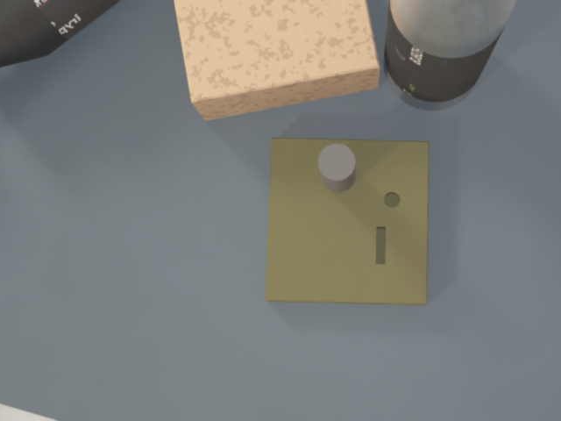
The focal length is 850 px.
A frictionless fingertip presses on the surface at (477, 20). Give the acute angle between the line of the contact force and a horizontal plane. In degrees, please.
19
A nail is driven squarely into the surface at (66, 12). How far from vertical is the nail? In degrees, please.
62
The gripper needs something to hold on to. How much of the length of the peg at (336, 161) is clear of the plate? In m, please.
0.032
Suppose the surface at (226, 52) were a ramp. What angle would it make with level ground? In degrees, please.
0
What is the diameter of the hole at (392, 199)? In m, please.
0.007
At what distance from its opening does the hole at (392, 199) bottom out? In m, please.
0.005
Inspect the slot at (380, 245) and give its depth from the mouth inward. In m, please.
0.007
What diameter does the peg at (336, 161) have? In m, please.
0.015
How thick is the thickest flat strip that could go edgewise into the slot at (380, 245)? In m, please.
0.004
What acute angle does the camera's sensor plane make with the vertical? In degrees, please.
81
